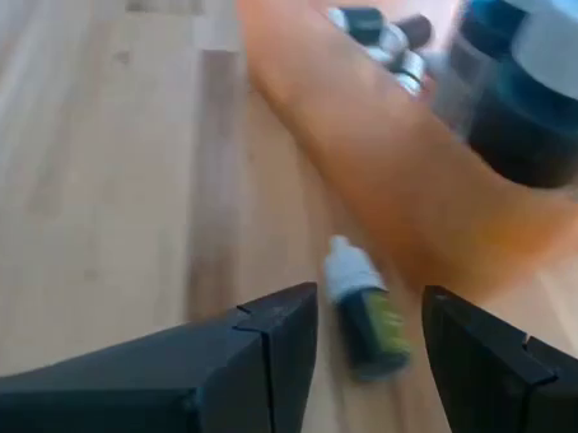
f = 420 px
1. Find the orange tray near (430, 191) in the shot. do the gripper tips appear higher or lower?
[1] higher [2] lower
[2]
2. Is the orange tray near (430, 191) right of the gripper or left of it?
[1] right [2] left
[1]
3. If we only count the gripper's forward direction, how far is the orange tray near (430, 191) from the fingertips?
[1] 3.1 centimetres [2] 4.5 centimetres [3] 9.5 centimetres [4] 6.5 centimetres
[1]
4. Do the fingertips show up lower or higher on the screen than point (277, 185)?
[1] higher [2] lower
[2]
